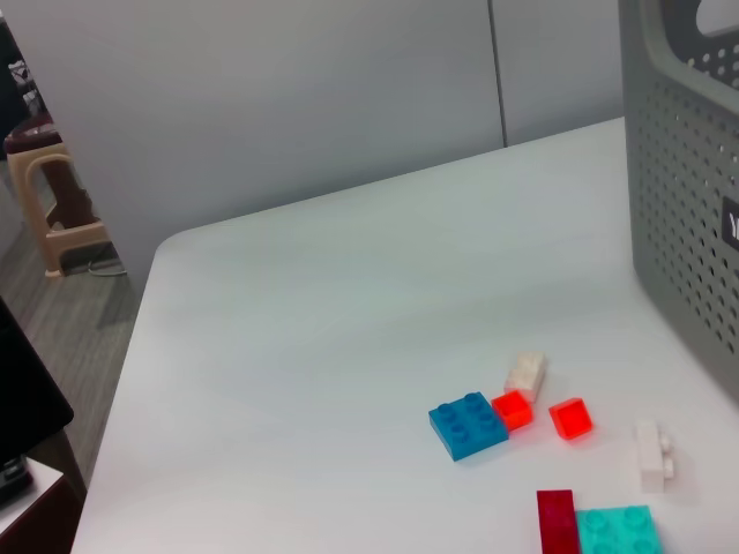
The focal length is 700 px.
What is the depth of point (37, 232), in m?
2.272
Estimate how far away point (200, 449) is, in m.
0.412
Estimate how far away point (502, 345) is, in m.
0.428
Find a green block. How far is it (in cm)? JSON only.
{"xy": [617, 530], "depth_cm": 29.8}
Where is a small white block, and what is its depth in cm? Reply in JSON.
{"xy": [524, 377], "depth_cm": 38.4}
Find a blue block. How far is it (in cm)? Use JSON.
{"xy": [468, 426], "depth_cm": 36.4}
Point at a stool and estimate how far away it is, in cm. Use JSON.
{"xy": [35, 147], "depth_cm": 213.2}
